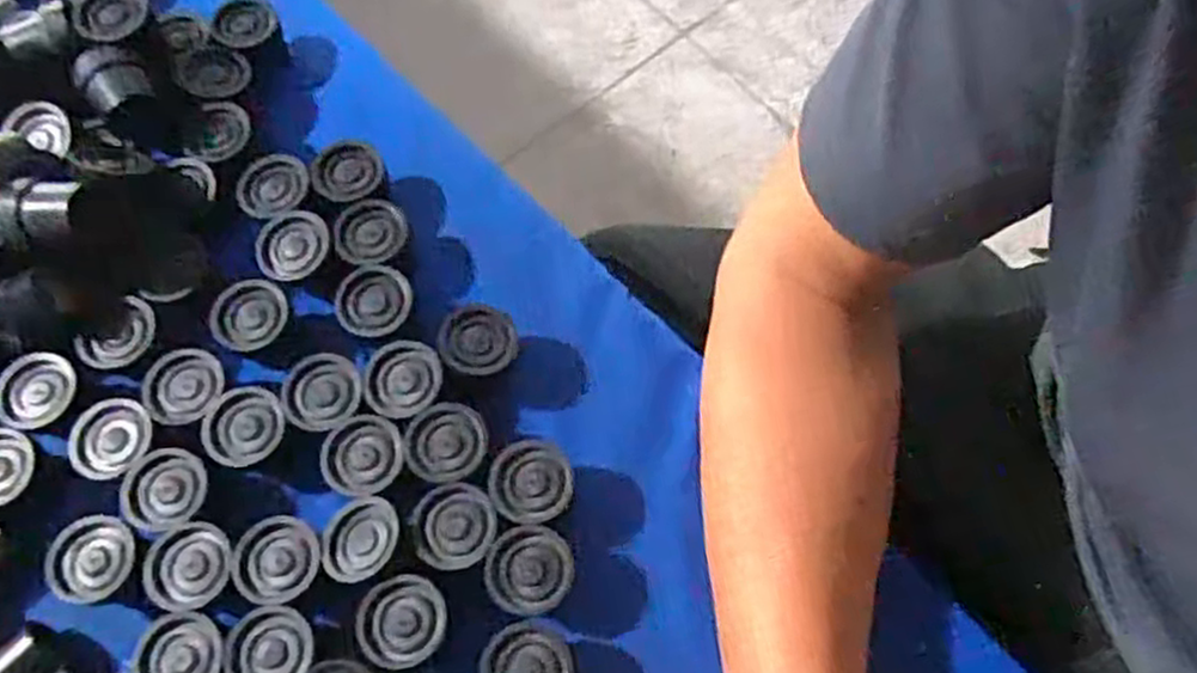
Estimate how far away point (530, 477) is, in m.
0.369
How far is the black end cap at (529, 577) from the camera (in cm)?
37.0
